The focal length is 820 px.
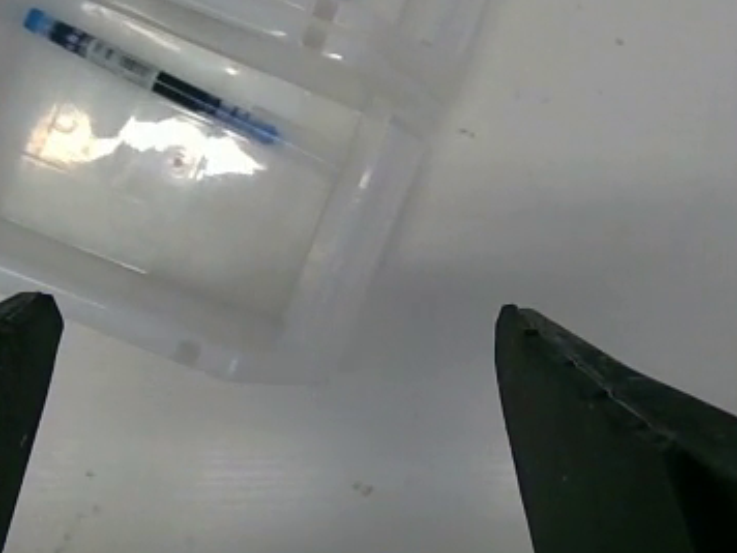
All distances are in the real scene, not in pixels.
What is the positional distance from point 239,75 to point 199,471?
0.552 feet

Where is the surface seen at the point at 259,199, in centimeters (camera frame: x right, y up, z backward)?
(-4.6, 3.2, -33.7)

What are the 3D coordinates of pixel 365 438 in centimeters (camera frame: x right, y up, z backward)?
(-0.2, -6.9, -35.7)

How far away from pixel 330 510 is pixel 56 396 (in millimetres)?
127

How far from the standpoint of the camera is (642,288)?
0.37m

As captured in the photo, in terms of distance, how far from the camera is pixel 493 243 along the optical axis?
1.164 feet

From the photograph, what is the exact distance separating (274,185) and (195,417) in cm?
10.4

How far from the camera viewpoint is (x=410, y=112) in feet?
0.99

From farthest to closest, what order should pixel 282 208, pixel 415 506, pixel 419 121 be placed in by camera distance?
1. pixel 415 506
2. pixel 282 208
3. pixel 419 121

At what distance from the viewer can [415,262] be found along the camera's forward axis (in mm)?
351

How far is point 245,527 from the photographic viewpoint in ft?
1.16

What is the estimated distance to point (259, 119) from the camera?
0.33m

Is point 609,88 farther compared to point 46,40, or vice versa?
point 609,88

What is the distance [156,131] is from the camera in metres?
0.33

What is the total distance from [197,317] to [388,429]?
10.2 centimetres

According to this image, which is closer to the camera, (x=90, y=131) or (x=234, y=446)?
(x=90, y=131)

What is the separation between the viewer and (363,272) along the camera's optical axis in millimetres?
328

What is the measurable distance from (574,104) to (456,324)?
4.21 inches

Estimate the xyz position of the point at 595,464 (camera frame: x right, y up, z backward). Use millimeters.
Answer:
(27, -23, -102)

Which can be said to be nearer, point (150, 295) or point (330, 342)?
point (150, 295)

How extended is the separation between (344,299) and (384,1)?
0.408 feet

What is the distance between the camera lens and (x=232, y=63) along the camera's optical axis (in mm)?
327

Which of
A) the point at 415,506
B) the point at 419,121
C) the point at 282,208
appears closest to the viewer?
the point at 419,121
